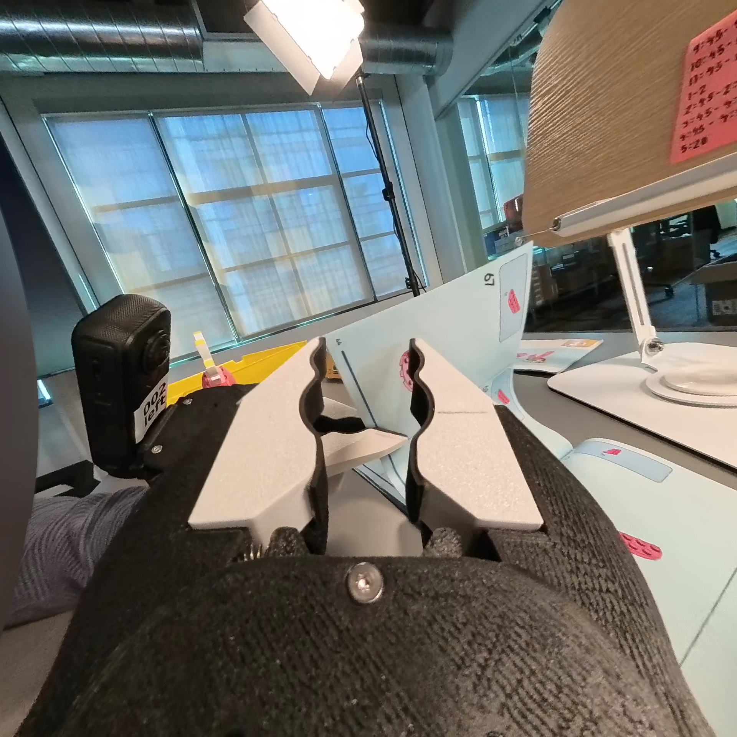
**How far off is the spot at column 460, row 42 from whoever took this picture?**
Looks like 273.1cm.

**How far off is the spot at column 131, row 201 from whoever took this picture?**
Looks like 257.6cm.

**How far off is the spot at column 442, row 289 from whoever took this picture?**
Looks like 17.3cm.

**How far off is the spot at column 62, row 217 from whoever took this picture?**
Looks like 238.0cm.

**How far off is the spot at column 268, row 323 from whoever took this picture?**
Looks like 308.0cm.

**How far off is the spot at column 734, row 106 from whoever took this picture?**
Looks like 19.3cm.

